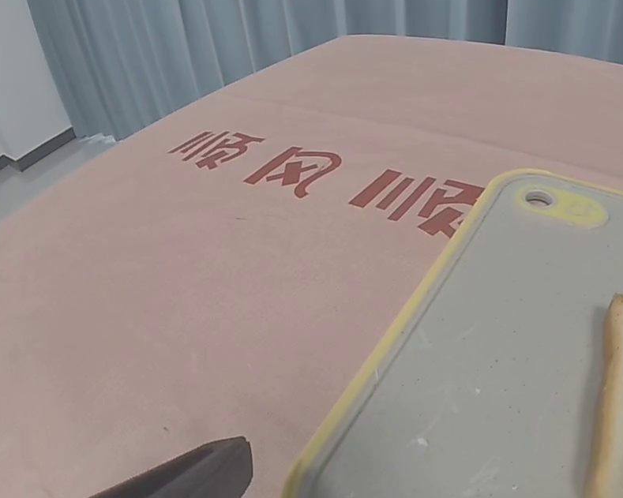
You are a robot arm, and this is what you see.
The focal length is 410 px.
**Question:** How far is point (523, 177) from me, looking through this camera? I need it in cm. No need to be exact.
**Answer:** Its depth is about 19 cm.

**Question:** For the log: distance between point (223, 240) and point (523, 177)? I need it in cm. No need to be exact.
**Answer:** They're about 15 cm apart.

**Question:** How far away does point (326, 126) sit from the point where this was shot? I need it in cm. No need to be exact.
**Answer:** Around 29 cm.

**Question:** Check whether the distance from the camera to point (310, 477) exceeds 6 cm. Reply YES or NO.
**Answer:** YES.

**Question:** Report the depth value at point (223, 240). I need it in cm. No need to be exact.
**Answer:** I'd estimate 21 cm.

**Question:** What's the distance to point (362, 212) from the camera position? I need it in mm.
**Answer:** Roughly 198 mm from the viewpoint.

